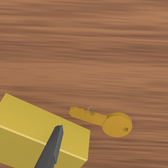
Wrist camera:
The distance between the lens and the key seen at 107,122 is 16 centimeters.
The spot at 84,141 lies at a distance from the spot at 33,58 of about 6 centimeters.
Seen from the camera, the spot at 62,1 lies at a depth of 12 centimeters.
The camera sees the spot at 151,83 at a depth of 14 centimeters.
